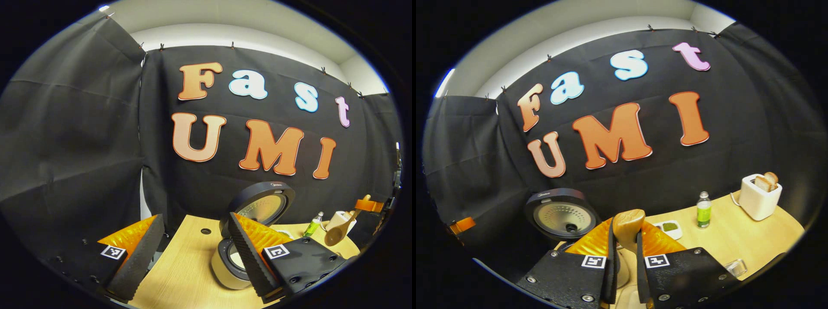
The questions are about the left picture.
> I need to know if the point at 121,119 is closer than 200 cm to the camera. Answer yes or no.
Yes
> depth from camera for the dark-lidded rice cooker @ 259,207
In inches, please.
14.5 in
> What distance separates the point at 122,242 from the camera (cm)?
7.6 cm
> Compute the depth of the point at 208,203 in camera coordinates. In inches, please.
34.6 in
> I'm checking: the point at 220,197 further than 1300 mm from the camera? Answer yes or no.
No
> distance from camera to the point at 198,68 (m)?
0.762 m
